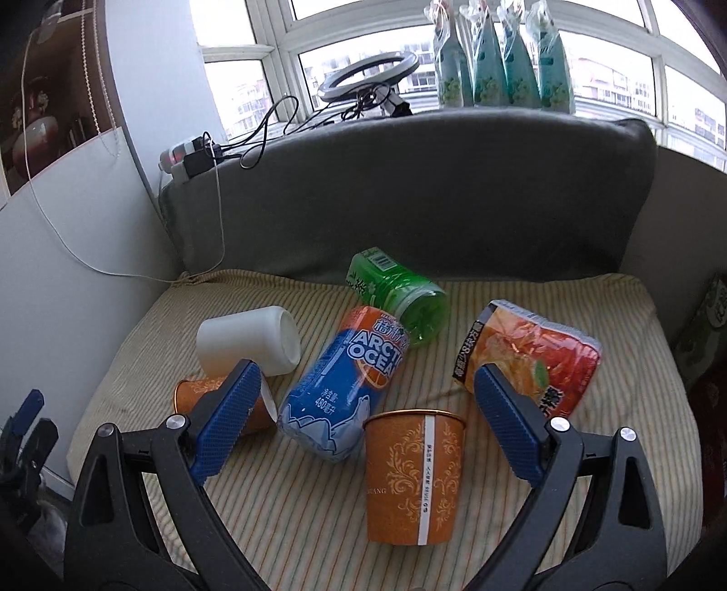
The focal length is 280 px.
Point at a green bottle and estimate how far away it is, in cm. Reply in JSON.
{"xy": [395, 293], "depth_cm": 25.2}
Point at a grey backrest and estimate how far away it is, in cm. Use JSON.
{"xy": [409, 195], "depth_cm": 32.8}
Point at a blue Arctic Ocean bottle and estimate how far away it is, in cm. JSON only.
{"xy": [343, 387], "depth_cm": 19.0}
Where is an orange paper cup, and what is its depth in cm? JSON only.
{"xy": [415, 473], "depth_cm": 12.9}
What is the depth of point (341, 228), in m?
0.381
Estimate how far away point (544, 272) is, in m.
0.333
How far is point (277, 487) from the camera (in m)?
0.183
